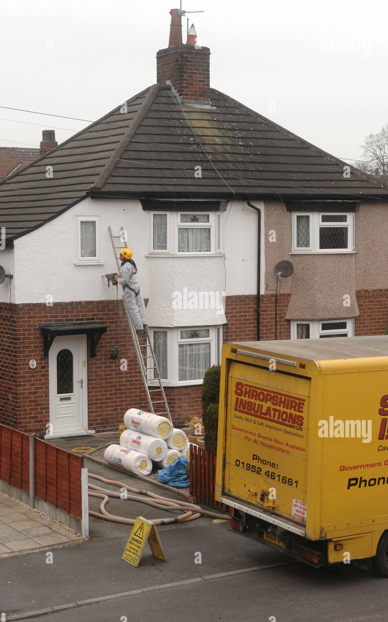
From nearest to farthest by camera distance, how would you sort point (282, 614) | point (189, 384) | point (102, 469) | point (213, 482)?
point (282, 614) → point (213, 482) → point (102, 469) → point (189, 384)

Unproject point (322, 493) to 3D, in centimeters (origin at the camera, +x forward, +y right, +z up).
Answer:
(891, 142, -201)

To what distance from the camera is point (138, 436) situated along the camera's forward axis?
15.3m

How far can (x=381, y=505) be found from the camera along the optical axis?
936cm

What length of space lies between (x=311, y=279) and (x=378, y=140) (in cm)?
6162

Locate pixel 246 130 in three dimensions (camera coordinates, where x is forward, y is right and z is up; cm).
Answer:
(2148, 137, 476)

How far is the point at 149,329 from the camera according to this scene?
1897 cm

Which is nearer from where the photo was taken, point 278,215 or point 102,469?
point 102,469

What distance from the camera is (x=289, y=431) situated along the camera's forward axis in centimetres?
935

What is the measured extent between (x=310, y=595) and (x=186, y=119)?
14281 millimetres

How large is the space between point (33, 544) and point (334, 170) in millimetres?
13779

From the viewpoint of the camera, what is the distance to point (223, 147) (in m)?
20.6

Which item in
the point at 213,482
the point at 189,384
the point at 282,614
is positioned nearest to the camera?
the point at 282,614

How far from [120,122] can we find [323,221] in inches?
226

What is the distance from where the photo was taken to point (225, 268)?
63.5 ft

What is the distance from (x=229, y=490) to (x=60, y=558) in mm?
2388

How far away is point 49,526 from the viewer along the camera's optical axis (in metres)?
11.9

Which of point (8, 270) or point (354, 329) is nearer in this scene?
point (8, 270)

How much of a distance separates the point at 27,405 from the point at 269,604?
9598 millimetres

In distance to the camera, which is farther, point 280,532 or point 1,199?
point 1,199

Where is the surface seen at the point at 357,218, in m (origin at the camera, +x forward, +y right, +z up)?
(21.00, 4.22, 2.38)

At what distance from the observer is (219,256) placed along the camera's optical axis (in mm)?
19161

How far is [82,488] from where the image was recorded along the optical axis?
1130 centimetres
